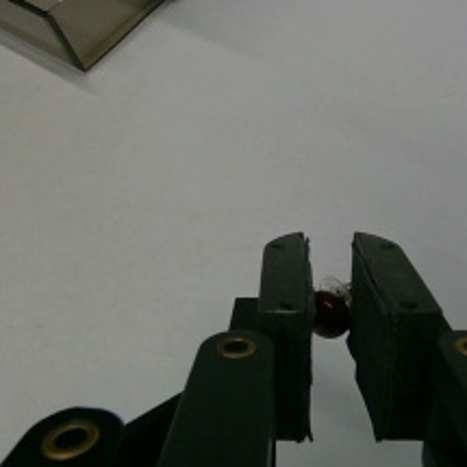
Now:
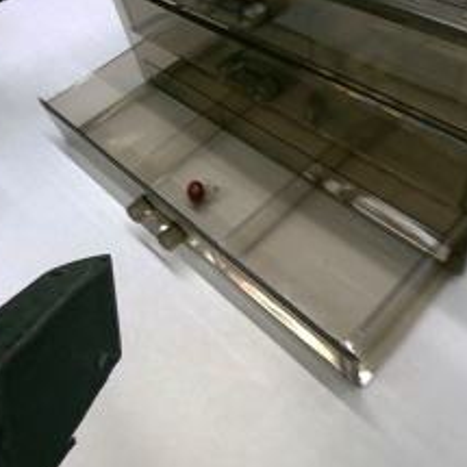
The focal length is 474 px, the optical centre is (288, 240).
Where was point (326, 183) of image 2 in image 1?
out of view
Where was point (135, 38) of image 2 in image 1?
out of view
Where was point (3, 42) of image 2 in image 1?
out of view
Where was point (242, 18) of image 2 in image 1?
out of view
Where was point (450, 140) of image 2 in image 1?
out of view
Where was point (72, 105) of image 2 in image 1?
out of view
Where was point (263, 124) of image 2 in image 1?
out of view
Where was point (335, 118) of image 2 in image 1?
out of view
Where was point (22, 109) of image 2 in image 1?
out of view
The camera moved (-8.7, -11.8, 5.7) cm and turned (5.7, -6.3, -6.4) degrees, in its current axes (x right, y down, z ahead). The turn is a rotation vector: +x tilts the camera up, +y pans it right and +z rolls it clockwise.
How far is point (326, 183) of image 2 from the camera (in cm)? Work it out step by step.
Same point in image 1: out of view, so can't triangulate
Estimated depth ≈ 22.8 cm
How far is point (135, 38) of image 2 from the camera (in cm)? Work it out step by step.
Same point in image 1: out of view, so can't triangulate
Estimated depth ≈ 27.7 cm
